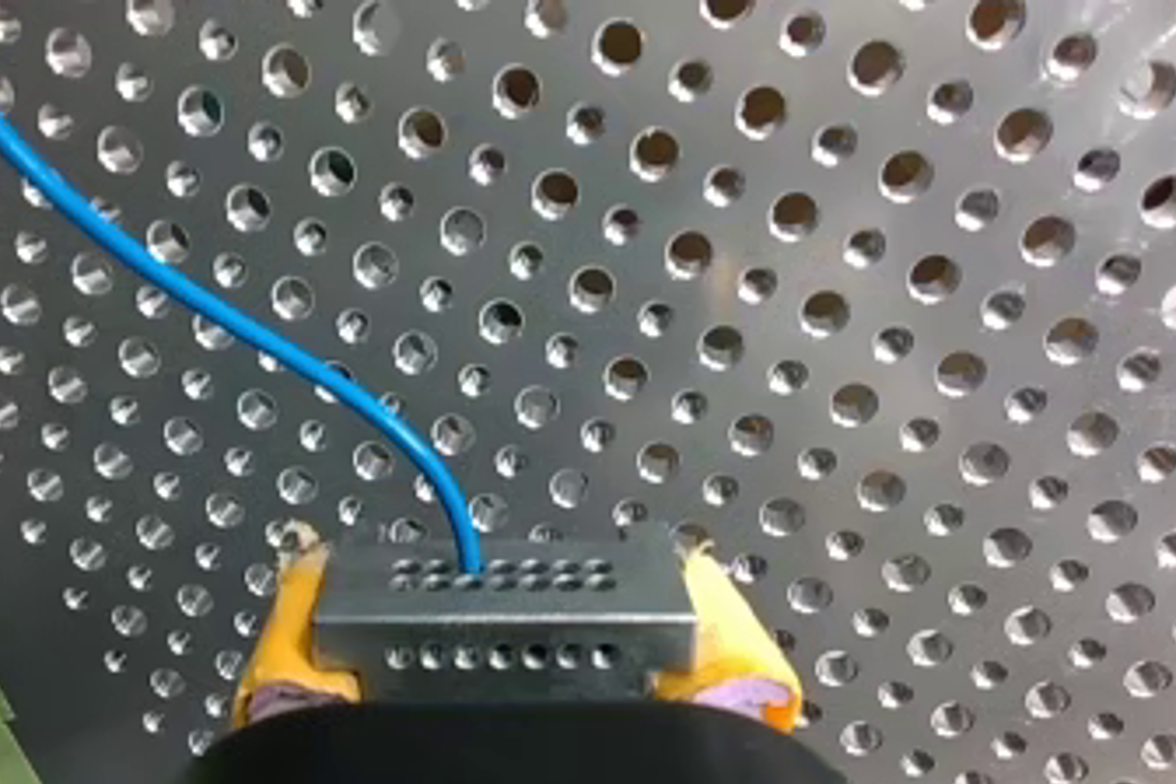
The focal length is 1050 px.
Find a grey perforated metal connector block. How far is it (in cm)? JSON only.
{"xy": [554, 628], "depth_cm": 10.9}
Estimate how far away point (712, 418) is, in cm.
21.7
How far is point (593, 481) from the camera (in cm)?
22.8
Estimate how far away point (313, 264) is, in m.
0.218
